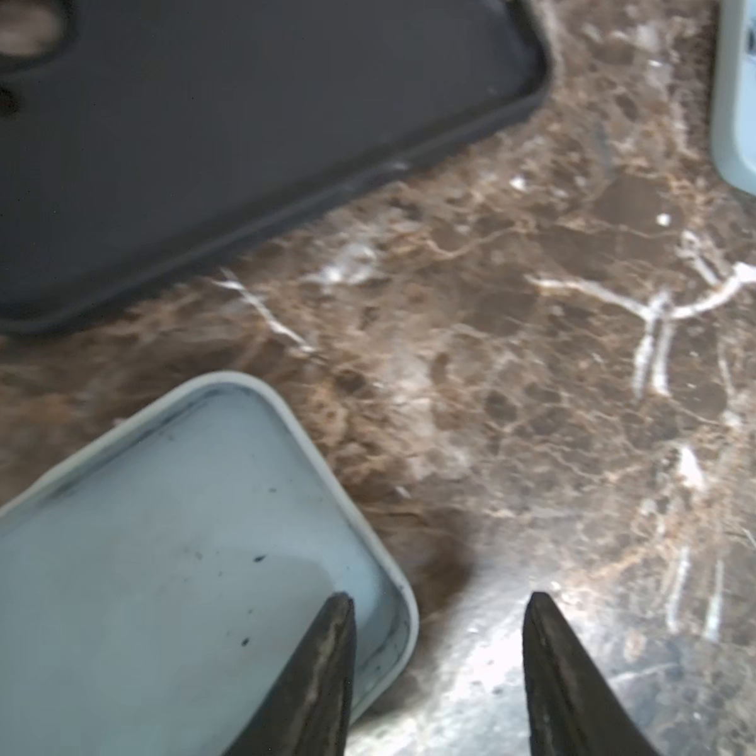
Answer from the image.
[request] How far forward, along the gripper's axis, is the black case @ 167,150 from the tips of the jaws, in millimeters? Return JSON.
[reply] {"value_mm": 43}
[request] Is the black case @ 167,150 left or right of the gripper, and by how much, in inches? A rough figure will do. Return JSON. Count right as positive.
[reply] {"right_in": -2}
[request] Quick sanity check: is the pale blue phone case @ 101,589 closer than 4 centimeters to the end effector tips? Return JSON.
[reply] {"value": false}
